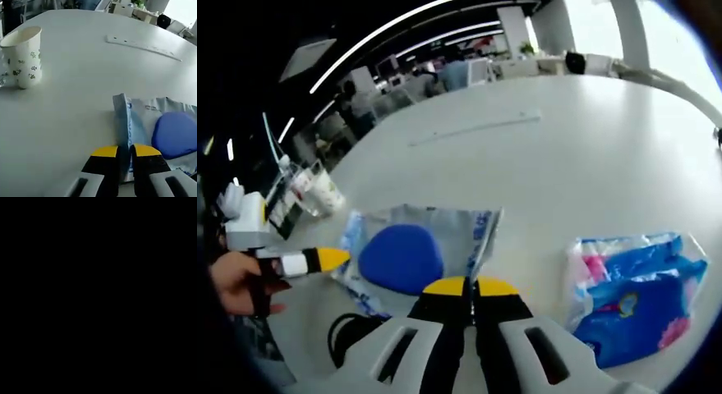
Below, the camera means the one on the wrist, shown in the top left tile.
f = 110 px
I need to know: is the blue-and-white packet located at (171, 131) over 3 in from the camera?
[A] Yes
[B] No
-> A
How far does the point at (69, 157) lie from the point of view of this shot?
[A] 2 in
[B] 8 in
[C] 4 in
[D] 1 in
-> C
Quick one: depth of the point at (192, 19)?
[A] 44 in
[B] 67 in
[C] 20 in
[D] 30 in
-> B
